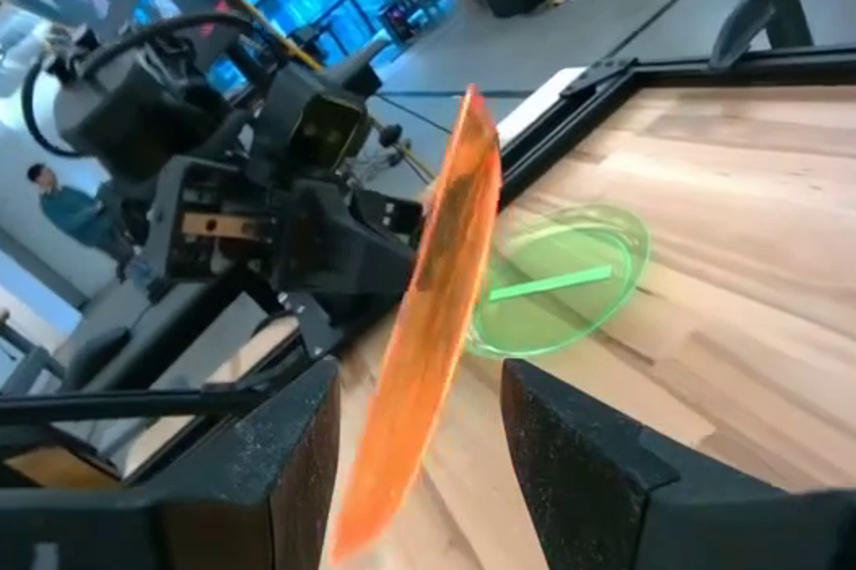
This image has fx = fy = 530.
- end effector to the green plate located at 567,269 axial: 28.8 centimeters
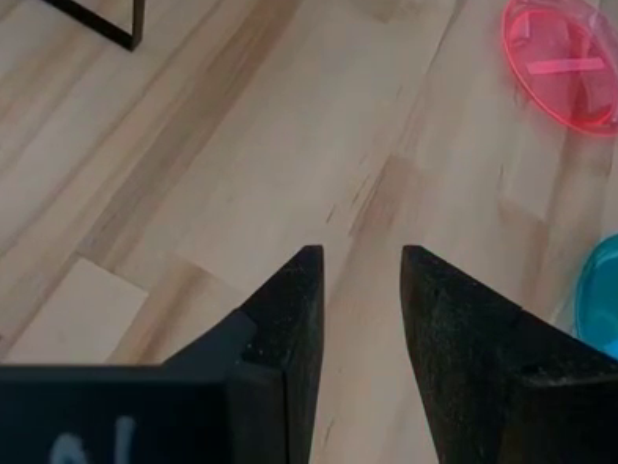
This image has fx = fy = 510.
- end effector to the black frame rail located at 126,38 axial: 24.5 centimeters
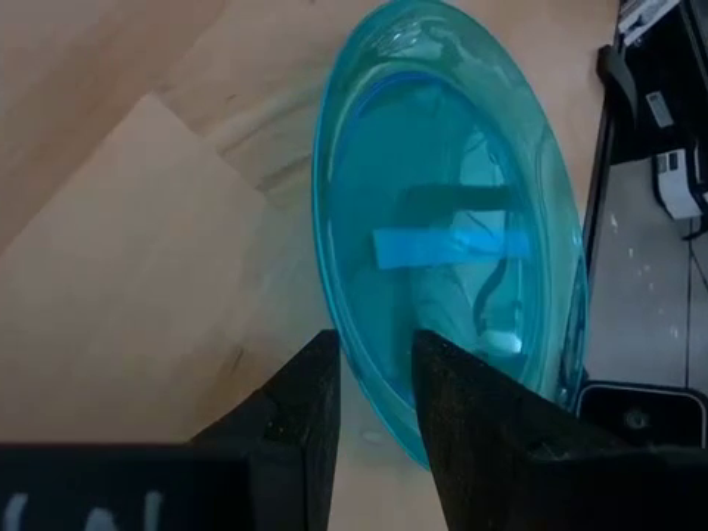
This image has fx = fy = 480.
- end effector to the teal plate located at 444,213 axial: 7.0 centimeters
